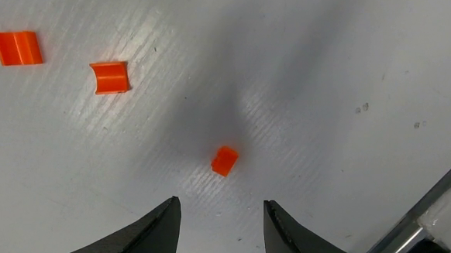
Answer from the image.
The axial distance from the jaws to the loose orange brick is 0.041 m.
